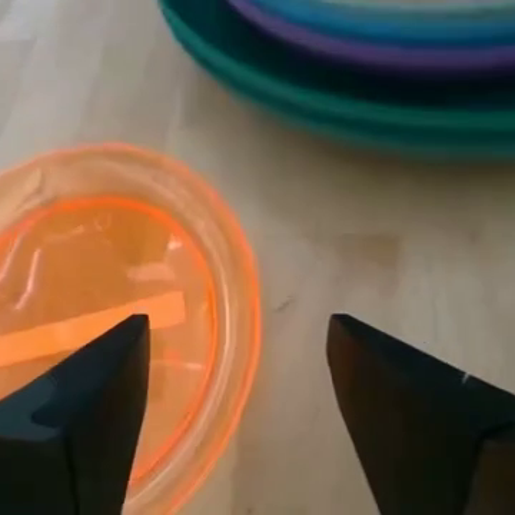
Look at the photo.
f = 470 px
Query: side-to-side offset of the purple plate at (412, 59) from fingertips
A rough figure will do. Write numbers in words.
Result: Five centimetres right.
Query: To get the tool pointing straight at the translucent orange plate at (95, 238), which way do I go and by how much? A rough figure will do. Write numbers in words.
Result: Five centimetres left, zero centimetres up.
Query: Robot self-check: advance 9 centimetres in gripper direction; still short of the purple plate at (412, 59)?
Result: No.
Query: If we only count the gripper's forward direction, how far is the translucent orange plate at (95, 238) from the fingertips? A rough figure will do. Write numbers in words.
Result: Eight centimetres.
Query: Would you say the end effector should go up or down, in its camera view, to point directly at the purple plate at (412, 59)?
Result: Up.
